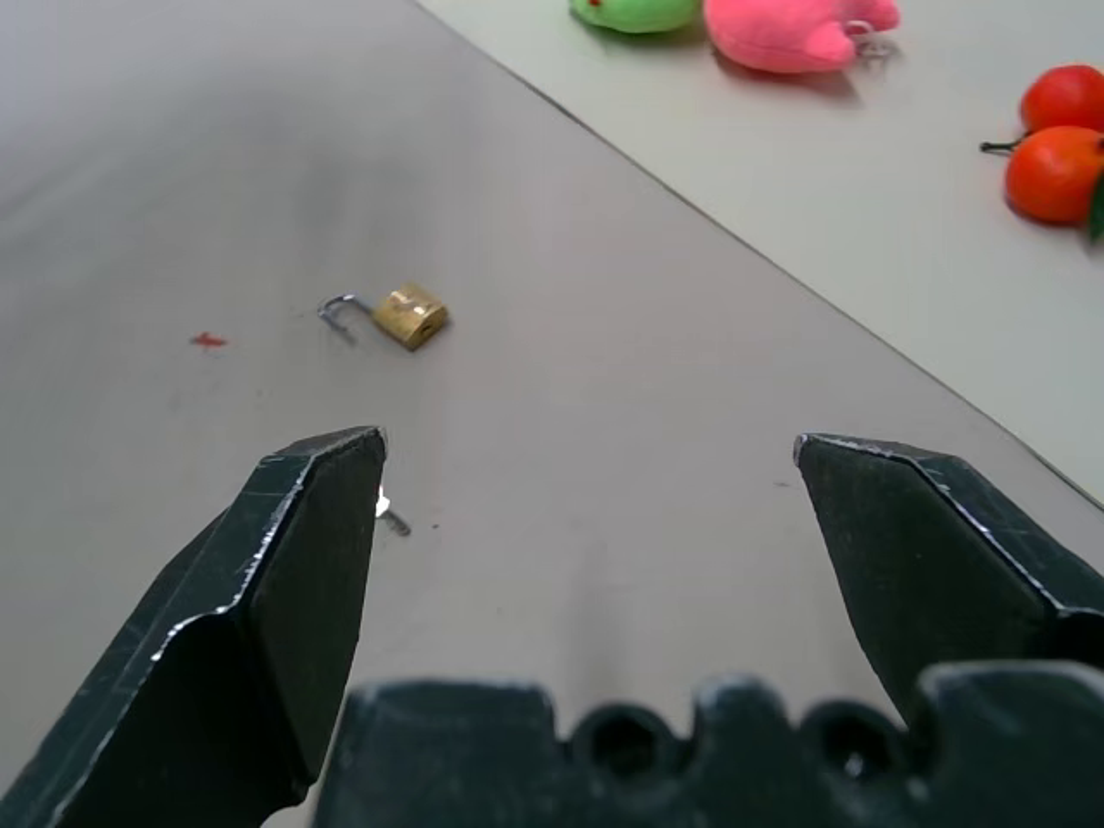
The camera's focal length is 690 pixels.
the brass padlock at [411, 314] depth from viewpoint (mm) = 266
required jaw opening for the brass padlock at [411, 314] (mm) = 25
